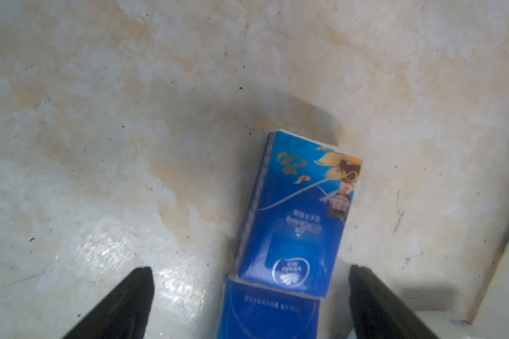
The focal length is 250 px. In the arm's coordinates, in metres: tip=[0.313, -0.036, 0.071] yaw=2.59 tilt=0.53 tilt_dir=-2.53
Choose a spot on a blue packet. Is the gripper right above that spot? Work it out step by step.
Blue packet: pixel (296, 215)
Going straight down, the gripper lands at: (241, 243)
Error right in the image ~ 0.028 m
Error up in the image ~ 0.014 m
Image right, in the arm's axes = (cos(yaw), sin(yaw)) = (cos(2.59), sin(2.59)) = (-0.852, 0.524)
Image up, in the arm's axes = (-sin(yaw), cos(yaw)) = (-0.524, -0.852)
Move = error right * image right + error up * image up = 0.028 * (-0.852, 0.524) + 0.014 * (-0.524, -0.852) = (-0.031, 0.003) m
New position = tip + move = (0.313, -0.036) + (-0.031, 0.003) = (0.282, -0.033) m
Length of the move = sqrt((-0.031)**2 + 0.003**2) = 0.031 m
Lined up (within 0.02 m)? 0.031 >= 0.02, so no
